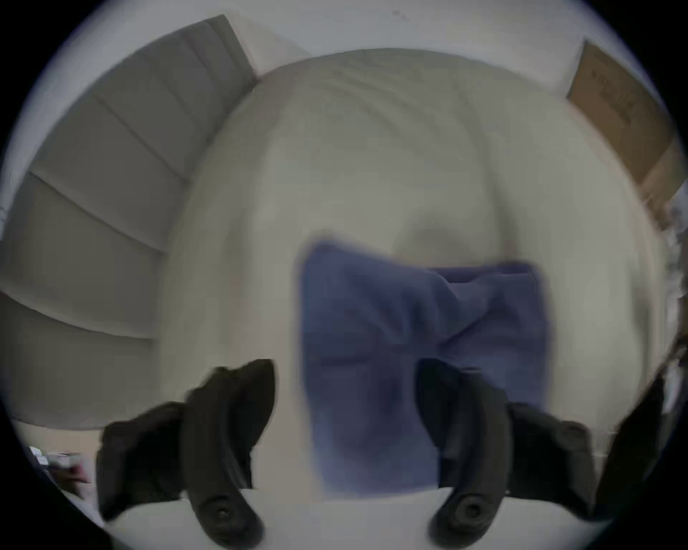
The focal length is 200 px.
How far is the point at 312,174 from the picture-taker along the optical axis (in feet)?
0.797

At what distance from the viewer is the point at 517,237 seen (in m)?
0.173

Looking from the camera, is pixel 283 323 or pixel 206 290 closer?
pixel 283 323

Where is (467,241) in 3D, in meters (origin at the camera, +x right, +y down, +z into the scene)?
(0.126, -0.036, 0.184)

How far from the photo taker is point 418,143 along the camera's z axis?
0.761ft

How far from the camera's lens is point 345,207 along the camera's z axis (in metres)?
0.219

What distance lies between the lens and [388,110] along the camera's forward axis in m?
0.264

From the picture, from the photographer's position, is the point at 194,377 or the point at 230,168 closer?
the point at 194,377

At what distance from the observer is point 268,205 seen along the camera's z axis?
0.242 meters

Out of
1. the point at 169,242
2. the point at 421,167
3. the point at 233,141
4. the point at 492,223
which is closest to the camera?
the point at 492,223

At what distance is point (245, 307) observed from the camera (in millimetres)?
210

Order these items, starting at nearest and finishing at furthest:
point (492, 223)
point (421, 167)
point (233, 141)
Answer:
point (492, 223) → point (421, 167) → point (233, 141)

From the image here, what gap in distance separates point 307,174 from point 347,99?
21.5cm

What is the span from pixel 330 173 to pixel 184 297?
267mm

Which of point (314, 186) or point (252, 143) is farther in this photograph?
point (252, 143)

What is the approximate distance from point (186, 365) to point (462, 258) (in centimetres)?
36.4

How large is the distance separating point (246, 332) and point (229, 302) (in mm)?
45

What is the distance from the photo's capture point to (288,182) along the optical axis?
0.247m

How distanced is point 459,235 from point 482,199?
0.214 ft

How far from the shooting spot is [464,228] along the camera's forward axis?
0.188 metres

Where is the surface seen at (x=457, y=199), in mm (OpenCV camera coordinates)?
(128, -87, 199)

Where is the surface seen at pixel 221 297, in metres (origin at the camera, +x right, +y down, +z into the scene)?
(-0.151, 0.026, 0.220)

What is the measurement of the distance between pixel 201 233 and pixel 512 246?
1.354ft
